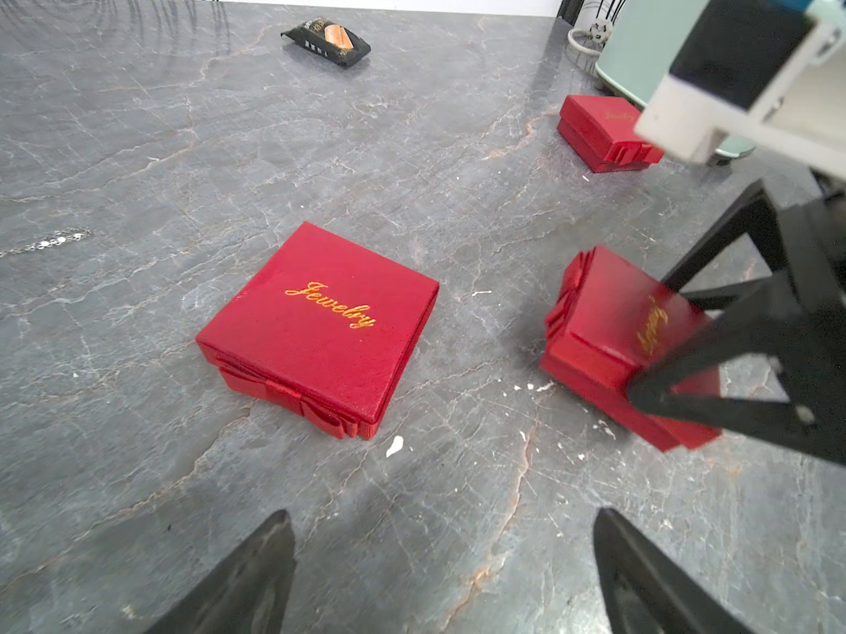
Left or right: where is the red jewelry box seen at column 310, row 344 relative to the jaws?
left
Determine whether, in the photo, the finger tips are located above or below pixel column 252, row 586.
above
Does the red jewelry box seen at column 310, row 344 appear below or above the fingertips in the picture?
above
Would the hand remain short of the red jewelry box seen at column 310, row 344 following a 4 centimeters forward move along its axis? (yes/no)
yes
